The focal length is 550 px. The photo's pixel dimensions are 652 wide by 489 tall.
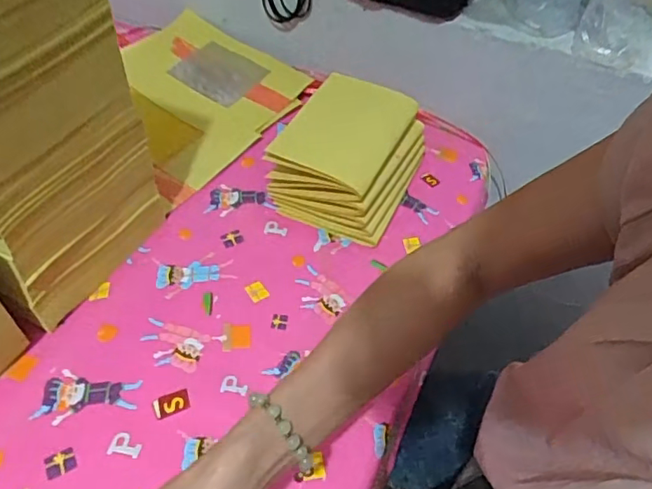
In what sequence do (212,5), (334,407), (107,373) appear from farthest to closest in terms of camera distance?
(212,5)
(107,373)
(334,407)

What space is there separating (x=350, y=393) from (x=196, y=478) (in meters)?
0.105

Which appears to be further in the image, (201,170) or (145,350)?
(201,170)

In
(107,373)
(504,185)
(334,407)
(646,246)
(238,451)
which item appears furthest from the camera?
(504,185)

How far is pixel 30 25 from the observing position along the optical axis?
35.9 cm

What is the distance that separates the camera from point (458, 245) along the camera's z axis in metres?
0.388

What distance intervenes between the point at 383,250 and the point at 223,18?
47.5 centimetres

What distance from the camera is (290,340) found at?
0.503m

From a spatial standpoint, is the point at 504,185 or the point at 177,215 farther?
the point at 504,185

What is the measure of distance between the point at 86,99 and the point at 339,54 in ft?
1.708

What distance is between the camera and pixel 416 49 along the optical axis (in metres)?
0.908

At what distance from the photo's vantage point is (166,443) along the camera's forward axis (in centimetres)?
44.3

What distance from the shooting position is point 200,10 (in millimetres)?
828

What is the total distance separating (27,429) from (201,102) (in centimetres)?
41.9

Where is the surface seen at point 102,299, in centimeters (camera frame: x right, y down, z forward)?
(-20.7, 5.0, 52.3)

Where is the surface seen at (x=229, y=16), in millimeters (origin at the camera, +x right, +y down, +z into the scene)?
(-143, -338, 817)

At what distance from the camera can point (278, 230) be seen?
0.582m

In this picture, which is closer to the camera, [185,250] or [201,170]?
[185,250]

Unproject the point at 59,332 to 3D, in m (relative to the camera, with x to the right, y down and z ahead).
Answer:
(-0.235, 0.078, 0.500)

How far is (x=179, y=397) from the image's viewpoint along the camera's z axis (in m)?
0.465

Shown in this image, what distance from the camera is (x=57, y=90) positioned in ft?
1.309

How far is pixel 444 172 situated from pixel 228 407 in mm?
365

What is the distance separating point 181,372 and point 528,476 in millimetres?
292
